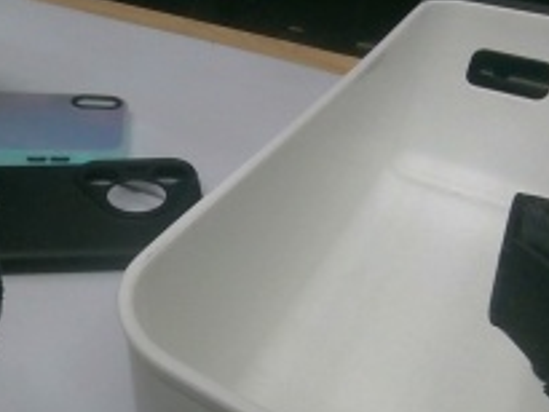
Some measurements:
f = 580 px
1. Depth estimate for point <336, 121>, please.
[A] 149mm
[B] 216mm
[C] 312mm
[B]
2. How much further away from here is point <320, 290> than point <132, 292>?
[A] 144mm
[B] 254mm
[A]
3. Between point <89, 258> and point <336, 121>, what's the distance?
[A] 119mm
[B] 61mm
[A]
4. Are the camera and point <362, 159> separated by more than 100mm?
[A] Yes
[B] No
[A]
